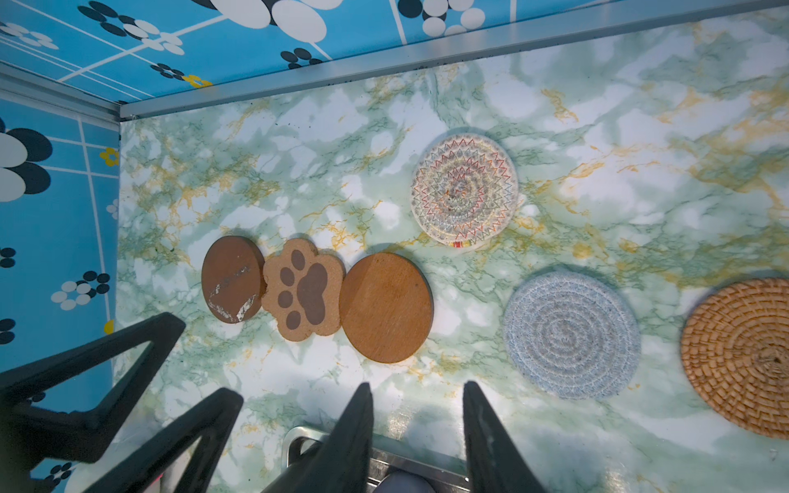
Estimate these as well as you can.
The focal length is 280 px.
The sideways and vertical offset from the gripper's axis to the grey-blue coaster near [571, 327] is 5.4 inches right and 3.2 inches down.
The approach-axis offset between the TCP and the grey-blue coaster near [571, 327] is 4.8 inches.
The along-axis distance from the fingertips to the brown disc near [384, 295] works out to 6.8 inches.
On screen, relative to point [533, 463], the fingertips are higher.
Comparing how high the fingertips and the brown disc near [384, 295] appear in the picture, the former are lower.
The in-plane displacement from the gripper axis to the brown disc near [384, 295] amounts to 1.1 inches left and 3.5 inches down.
